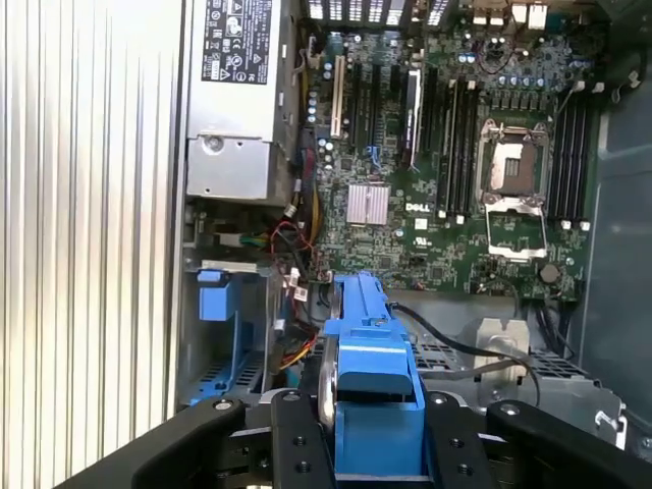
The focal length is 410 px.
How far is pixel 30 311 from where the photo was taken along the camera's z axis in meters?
0.493

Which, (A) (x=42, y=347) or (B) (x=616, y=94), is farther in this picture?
(A) (x=42, y=347)

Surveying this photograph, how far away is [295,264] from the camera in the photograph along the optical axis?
1.293ft

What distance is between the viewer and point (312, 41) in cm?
42.2

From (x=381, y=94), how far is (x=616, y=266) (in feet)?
1.002

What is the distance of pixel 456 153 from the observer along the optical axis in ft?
1.464

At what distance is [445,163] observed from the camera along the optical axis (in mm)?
443

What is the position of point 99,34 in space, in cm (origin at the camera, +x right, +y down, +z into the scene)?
(-26.6, -25.4, 46.9)

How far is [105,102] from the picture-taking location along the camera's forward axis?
0.476 metres

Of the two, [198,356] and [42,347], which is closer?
[198,356]

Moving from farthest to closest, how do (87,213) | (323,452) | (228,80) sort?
(87,213) > (228,80) > (323,452)

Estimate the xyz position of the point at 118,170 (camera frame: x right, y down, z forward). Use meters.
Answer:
(-0.246, -0.095, 0.478)

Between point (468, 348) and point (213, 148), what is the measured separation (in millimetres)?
290

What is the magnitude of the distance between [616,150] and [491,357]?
0.861ft

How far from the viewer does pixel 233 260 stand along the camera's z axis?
34.0 centimetres

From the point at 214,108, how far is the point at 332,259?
216 mm

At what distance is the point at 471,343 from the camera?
387 millimetres

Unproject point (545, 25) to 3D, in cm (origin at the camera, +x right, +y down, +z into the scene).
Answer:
(23.7, -24.1, 42.9)

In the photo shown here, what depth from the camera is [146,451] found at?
0.087 meters

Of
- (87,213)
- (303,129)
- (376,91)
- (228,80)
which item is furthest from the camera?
(87,213)

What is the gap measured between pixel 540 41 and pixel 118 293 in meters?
0.563

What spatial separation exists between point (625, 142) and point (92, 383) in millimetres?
664
